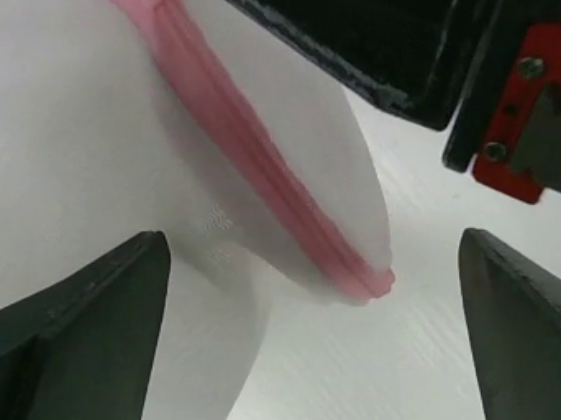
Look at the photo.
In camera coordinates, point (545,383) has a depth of 9 centimeters.
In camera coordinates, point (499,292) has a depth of 12 centimeters.
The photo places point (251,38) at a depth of 31 centimeters.
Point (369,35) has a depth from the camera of 8 centimeters.
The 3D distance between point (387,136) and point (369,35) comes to 25 centimeters.
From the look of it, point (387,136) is 32 centimeters from the camera.
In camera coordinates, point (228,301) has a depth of 31 centimeters.
